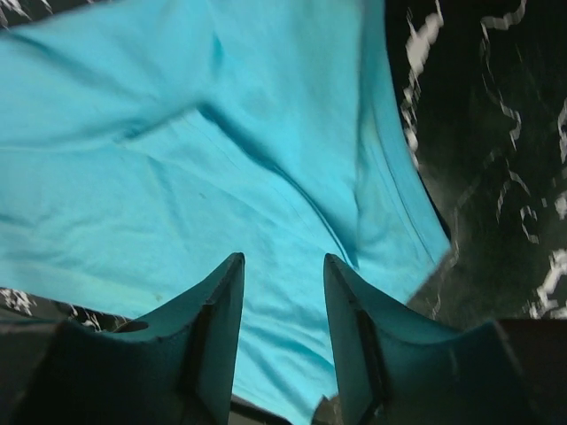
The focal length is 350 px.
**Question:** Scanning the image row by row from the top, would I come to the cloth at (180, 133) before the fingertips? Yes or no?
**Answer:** Yes.

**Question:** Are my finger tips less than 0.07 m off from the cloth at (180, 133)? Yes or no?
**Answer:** No.

